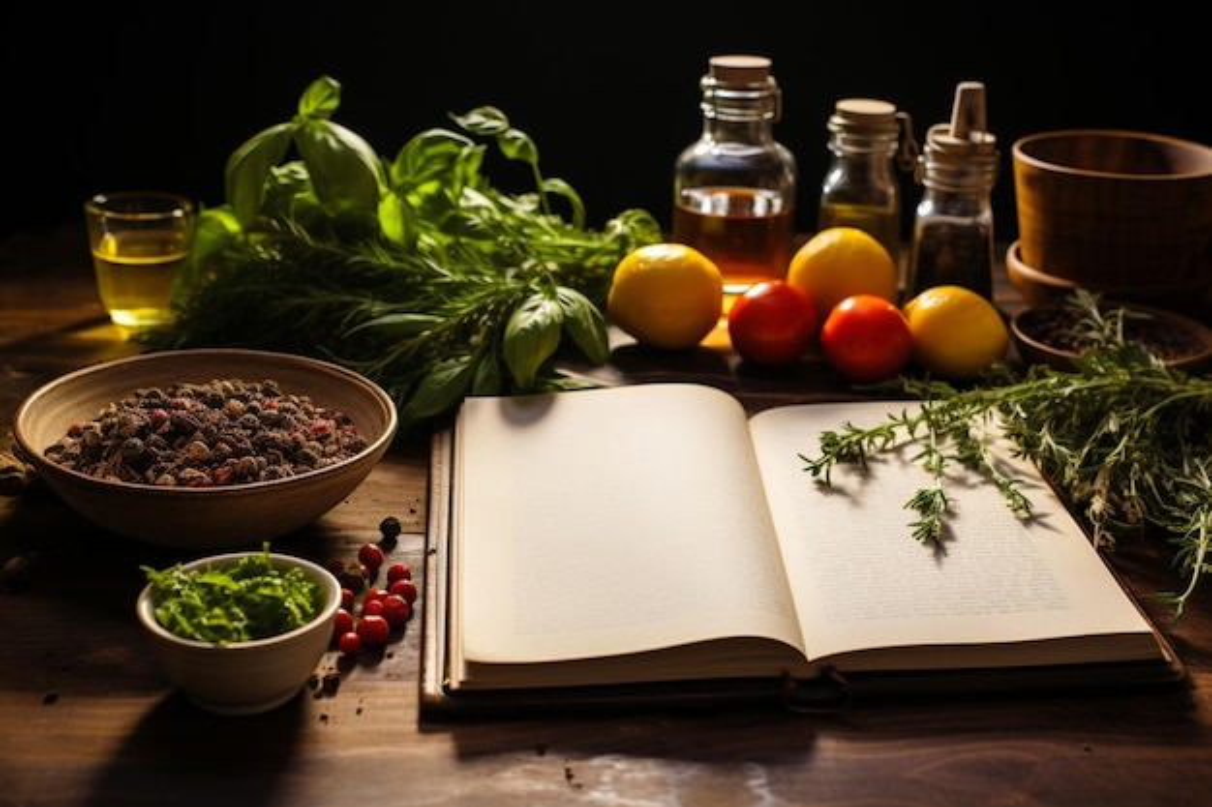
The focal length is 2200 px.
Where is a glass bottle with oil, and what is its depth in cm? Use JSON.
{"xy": [738, 177], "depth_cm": 146.6}
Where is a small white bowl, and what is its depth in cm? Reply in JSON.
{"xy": [250, 658], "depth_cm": 95.8}
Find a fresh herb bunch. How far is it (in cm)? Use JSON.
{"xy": [399, 260], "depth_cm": 138.7}
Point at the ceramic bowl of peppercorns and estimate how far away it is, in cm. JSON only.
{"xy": [204, 442], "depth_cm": 112.1}
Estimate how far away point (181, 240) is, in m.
1.425
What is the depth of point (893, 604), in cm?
106.0
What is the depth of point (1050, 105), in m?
1.838
